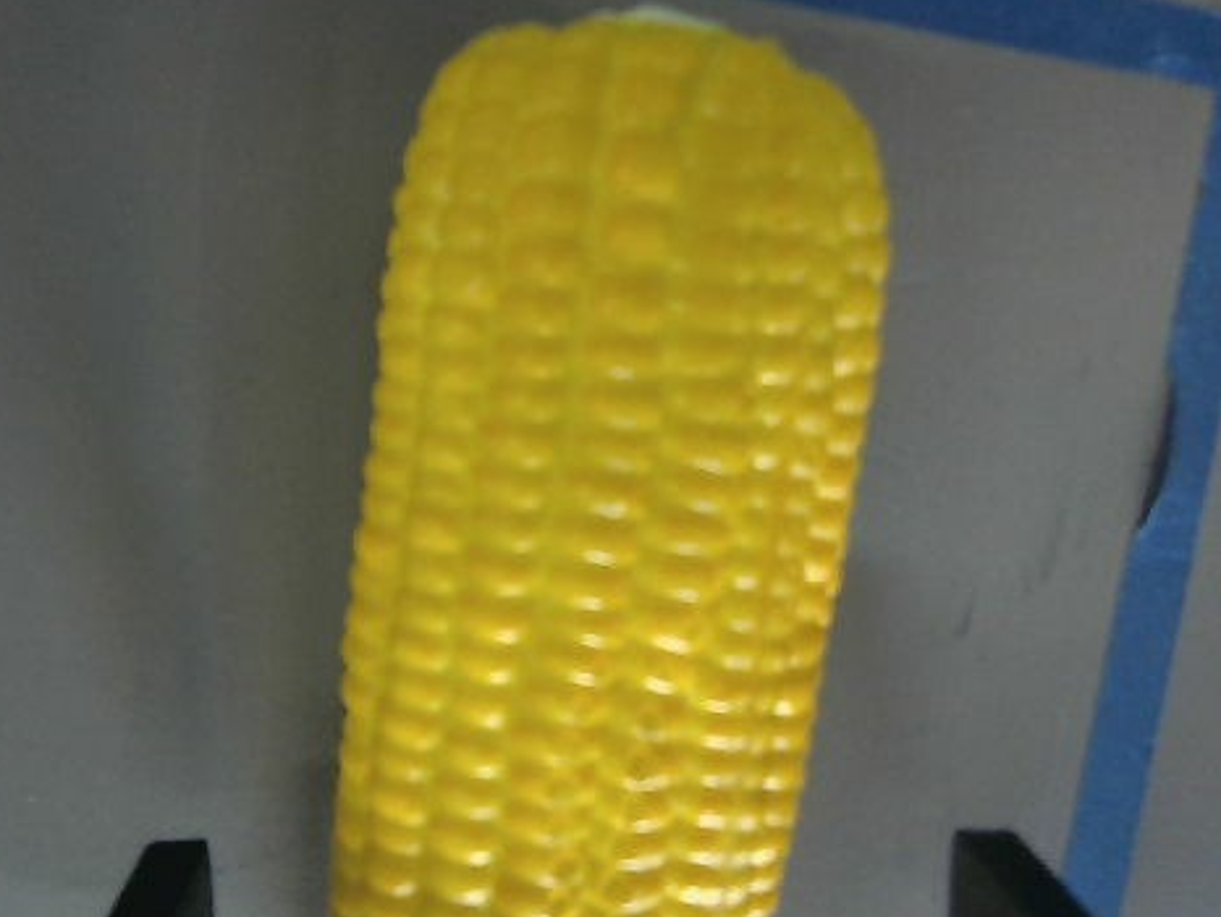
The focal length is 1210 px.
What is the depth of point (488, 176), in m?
0.109
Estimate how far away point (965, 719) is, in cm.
16.2
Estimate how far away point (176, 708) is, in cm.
15.0
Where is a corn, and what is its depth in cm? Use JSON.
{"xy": [640, 247], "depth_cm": 10.5}
